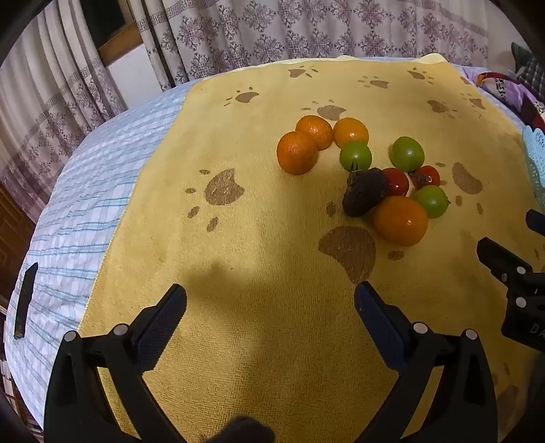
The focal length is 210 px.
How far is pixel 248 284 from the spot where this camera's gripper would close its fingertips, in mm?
15

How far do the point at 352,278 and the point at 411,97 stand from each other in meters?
0.313

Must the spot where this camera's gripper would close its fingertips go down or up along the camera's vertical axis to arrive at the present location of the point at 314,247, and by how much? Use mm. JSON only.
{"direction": "up", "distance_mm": 19}

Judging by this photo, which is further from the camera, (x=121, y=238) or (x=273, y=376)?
(x=121, y=238)

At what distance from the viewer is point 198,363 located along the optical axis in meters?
0.107

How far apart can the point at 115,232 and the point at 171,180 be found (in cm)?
8.9

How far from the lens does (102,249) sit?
18.7 cm

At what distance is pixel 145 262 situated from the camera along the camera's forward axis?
0.156 m

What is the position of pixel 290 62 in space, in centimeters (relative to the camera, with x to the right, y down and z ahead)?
(4.4, -36.2, 36.3)

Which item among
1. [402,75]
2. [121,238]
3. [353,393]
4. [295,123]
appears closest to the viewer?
[353,393]

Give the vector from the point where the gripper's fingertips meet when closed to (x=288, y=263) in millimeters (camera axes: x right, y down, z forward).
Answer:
(12, -9, 9)

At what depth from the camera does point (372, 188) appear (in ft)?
0.416

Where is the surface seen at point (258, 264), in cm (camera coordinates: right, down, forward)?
(-0.9, 2.6, 14.1)

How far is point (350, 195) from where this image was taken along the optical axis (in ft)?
0.440

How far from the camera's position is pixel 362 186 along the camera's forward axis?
0.425 feet

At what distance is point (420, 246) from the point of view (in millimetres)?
124

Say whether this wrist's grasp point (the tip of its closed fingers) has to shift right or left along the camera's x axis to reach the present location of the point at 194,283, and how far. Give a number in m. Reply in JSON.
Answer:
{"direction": "left", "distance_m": 0.055}

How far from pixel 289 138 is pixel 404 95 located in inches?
9.86

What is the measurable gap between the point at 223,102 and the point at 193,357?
0.357 m

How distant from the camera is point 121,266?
159mm

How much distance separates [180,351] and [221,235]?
91 mm

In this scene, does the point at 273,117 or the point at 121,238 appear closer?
the point at 121,238

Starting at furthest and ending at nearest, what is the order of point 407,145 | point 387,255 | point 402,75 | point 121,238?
point 402,75 → point 121,238 → point 407,145 → point 387,255

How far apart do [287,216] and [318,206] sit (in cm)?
2.6

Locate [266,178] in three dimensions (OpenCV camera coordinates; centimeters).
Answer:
(-0.4, -4.1, 18.3)

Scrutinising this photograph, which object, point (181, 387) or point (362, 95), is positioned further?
point (362, 95)

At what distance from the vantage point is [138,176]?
239mm
